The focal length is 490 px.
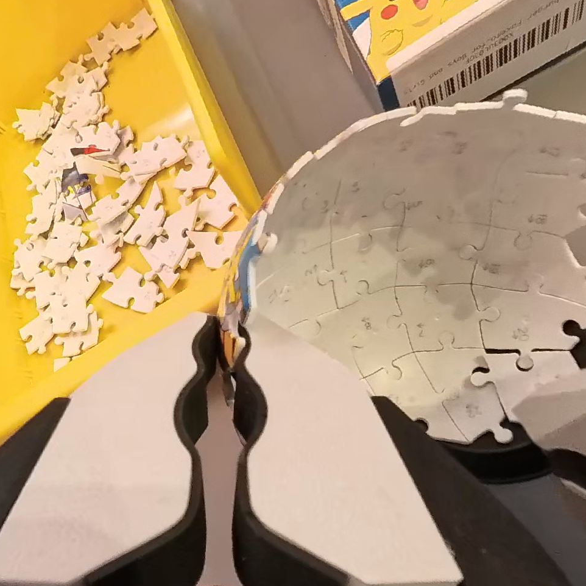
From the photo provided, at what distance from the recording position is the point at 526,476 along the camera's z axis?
0.606 feet

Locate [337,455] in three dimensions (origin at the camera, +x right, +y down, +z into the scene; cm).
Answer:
(0.7, 2.7, 8.1)

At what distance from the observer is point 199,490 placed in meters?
0.070

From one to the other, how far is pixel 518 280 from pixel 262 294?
9.2cm

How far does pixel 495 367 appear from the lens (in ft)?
0.632

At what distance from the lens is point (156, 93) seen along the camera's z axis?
33.0cm

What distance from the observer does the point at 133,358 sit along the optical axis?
10.0cm

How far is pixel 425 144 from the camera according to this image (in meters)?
0.160

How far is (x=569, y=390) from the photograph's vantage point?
13.0 cm

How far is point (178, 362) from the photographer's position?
100mm

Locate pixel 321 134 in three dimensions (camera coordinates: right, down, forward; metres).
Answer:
(0.012, -0.080, 0.273)

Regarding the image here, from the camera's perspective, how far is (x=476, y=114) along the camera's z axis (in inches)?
6.00

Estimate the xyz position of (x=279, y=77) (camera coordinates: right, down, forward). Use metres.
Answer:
(-0.011, -0.120, 0.298)
